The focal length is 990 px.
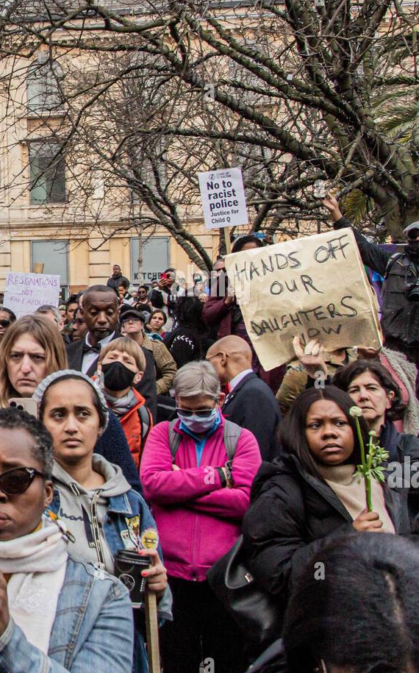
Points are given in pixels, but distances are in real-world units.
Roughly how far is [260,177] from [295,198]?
435 cm

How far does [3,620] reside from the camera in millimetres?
1809

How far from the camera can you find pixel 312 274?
537 centimetres

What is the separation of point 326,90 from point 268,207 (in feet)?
7.83

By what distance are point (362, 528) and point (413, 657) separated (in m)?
1.33

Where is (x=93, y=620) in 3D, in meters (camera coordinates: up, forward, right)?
(-0.63, 2.22, -0.26)

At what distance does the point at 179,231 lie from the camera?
13423 mm

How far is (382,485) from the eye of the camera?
3.39 m

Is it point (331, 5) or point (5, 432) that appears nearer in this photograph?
point (5, 432)

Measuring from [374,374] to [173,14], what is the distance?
5317 millimetres

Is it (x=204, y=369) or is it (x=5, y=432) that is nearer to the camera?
(x=5, y=432)

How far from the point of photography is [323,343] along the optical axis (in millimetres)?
5325

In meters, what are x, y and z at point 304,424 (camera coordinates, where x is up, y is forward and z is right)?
(-0.30, 3.38, 0.32)

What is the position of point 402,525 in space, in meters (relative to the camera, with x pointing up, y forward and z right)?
(-0.62, 3.29, 0.64)

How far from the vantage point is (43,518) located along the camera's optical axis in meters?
2.49

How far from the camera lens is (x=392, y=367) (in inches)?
205

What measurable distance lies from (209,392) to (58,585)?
2.09m

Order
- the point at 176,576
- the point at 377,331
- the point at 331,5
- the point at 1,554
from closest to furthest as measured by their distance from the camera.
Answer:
the point at 1,554
the point at 176,576
the point at 377,331
the point at 331,5

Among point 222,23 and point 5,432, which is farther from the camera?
point 222,23

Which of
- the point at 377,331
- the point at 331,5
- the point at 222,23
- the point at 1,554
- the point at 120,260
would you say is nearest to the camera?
the point at 1,554

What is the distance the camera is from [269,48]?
10681 mm

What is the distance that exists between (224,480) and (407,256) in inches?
105

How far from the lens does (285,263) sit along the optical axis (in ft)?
17.9
